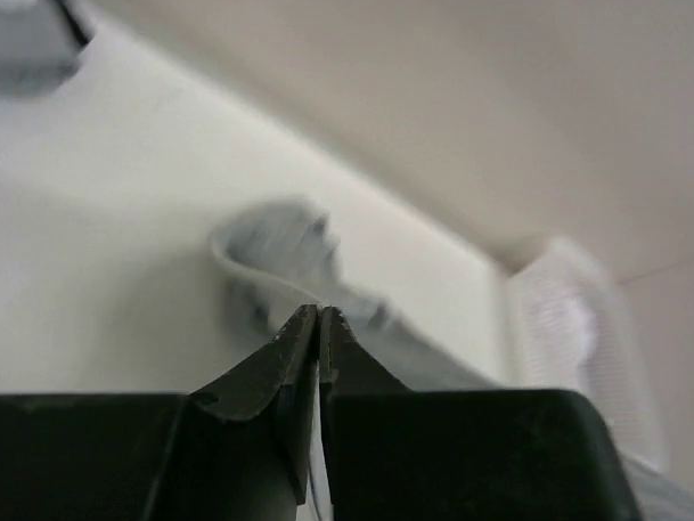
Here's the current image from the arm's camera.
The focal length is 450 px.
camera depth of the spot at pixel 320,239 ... 539 mm.
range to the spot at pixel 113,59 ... 450 mm.
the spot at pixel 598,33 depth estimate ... 475 mm.
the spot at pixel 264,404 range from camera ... 70 mm.
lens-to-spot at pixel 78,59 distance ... 424 mm.
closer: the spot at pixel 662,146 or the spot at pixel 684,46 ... The spot at pixel 684,46.
